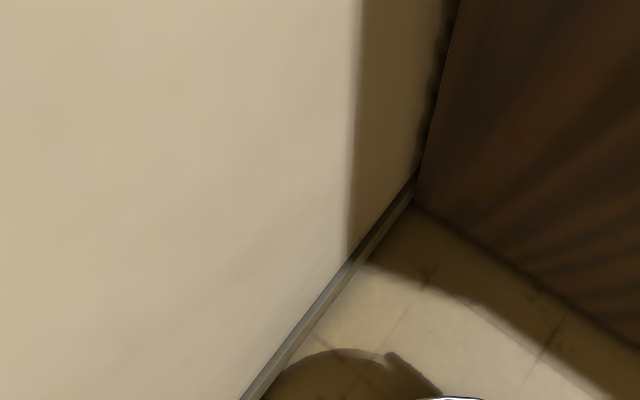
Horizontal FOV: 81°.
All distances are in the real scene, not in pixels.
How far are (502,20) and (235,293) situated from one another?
27.1cm

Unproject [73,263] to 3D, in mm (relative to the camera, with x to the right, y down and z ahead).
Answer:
(-91, 24, 140)

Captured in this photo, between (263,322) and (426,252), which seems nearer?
(263,322)

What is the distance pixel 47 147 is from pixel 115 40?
36mm

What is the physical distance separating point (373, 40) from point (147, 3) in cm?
15.3

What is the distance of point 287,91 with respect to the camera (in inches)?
7.34

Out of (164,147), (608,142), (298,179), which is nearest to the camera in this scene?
(164,147)

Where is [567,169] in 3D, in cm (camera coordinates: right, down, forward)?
(21.8, -2.7, 33.2)

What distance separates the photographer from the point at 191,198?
0.174 meters

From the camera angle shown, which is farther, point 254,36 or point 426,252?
point 426,252

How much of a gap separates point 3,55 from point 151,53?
0.038 m

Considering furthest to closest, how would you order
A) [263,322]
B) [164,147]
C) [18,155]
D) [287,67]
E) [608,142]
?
1. [263,322]
2. [608,142]
3. [287,67]
4. [164,147]
5. [18,155]

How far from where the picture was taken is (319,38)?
182 millimetres

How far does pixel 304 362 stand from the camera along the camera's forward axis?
60.7 cm

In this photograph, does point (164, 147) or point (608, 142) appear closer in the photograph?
point (164, 147)

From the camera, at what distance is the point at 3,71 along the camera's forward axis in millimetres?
88

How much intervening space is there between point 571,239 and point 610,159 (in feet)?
0.531

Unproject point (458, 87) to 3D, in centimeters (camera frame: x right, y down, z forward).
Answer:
(12.5, -10.1, 33.9)

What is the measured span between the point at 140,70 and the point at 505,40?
0.819 ft

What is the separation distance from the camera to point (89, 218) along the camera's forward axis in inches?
5.25

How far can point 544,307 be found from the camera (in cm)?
58.0

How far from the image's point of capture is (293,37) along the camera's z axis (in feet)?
0.545

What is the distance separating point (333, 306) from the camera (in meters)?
0.629
